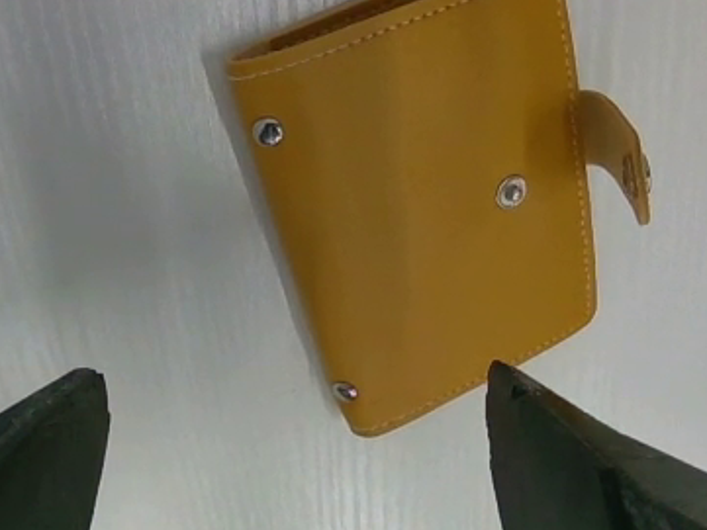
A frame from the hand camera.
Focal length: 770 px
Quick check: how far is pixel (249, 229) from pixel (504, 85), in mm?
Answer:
Around 68 mm, point to point.
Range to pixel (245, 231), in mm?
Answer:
Depth: 181 mm.
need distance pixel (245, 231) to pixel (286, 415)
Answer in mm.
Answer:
It comes to 54 mm.
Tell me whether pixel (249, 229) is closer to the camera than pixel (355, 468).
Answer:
yes
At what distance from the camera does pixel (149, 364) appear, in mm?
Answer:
About 182 mm from the camera.
